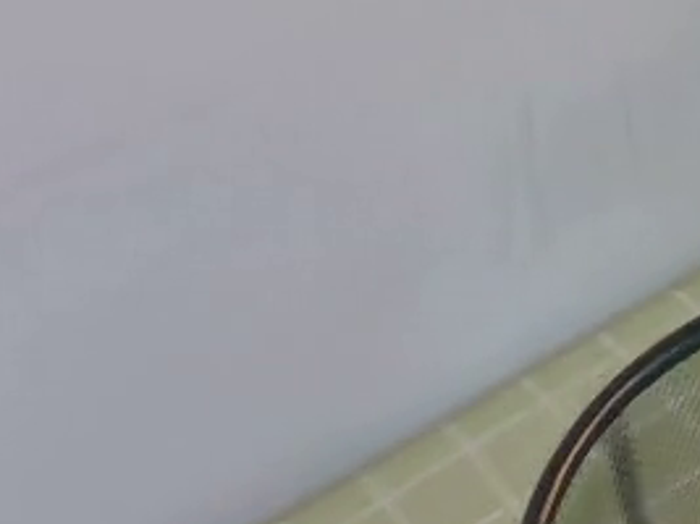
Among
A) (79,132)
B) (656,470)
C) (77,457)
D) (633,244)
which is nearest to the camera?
(656,470)

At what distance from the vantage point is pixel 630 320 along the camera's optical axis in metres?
0.822

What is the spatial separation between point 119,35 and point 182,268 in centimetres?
12.2

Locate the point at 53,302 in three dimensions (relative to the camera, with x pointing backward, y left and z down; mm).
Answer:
(-631, 116, 16)

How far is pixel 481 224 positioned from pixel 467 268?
0.087ft

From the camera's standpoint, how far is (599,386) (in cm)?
79.5

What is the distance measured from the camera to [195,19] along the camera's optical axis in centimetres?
57.2

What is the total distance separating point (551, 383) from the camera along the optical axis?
0.804 m

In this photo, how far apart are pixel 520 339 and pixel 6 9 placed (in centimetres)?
34.1

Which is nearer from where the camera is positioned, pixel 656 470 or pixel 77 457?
pixel 656 470

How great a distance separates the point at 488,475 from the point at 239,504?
12.1cm

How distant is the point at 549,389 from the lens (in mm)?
801

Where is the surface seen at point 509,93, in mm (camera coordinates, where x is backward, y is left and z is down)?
(-671, -68, -72)

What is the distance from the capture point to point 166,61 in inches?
22.81

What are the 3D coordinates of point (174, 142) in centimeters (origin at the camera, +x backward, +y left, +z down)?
(-60.6, 6.6, -4.5)

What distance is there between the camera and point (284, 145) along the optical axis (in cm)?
63.2

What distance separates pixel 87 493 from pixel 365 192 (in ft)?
0.609

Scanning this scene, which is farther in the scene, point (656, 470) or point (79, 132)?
point (79, 132)

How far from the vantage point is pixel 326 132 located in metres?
0.637

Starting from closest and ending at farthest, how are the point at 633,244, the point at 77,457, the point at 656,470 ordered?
the point at 656,470
the point at 77,457
the point at 633,244

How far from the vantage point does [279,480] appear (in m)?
0.770
